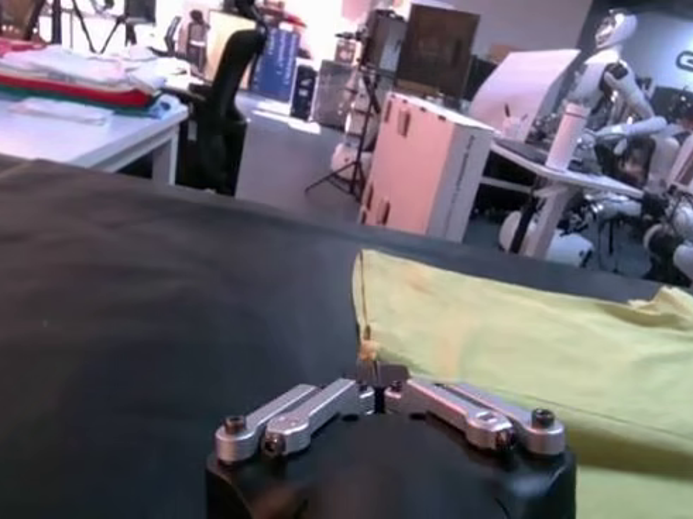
[request] Depth of the point at <487, 140> from the viewer? Answer in m. A rough figure will do. Digits only.
[reply] 1.2
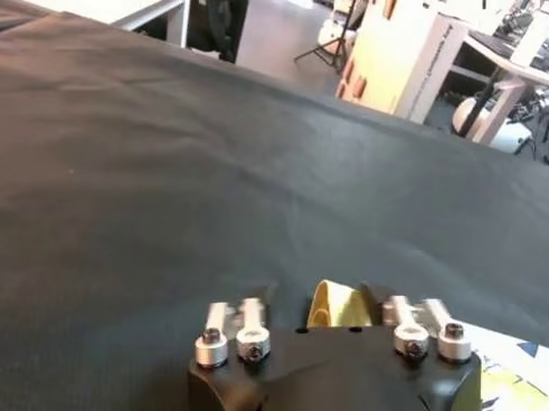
[request] Depth of the point at <185, 334> from the viewer? Answer in m. A rough figure will do. Digits only.
[reply] 0.2
